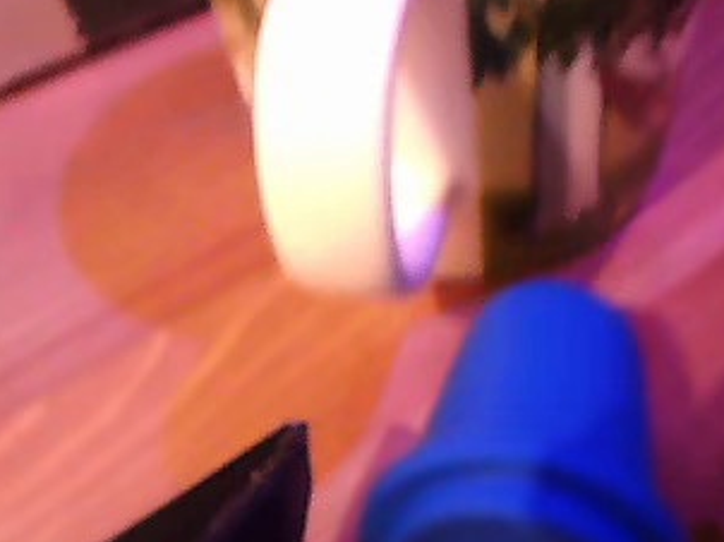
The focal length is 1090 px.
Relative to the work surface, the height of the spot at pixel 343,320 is 0.0 inches.
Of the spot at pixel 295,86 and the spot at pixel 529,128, the spot at pixel 529,128 is lower.
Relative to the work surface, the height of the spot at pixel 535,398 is 1.4 inches.
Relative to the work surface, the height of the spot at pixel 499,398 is 1.4 inches.
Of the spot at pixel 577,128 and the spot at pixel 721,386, the spot at pixel 721,386 is lower.
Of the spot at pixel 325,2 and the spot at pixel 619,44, the spot at pixel 619,44 is lower.
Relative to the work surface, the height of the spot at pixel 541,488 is 1.5 inches.
